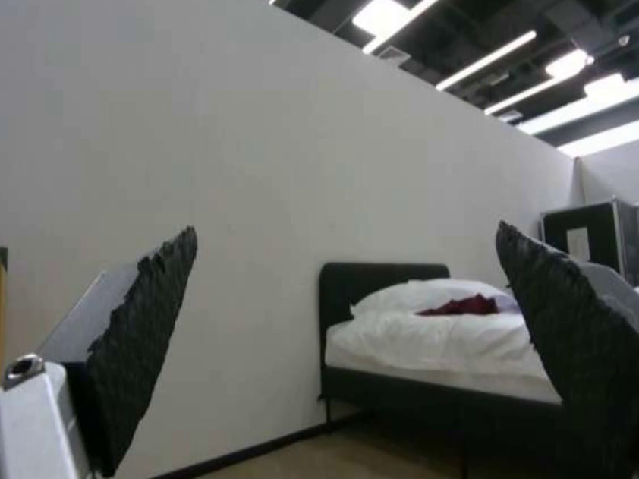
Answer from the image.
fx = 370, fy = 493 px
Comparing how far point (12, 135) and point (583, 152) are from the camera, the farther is point (583, 152).
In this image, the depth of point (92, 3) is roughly 1.73 metres.
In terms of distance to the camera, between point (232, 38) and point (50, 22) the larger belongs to point (232, 38).
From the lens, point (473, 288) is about 2.42 metres away.
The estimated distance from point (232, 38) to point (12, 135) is 1.14 metres.
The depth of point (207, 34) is 2.07 metres.
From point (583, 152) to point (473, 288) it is 3.99 metres.
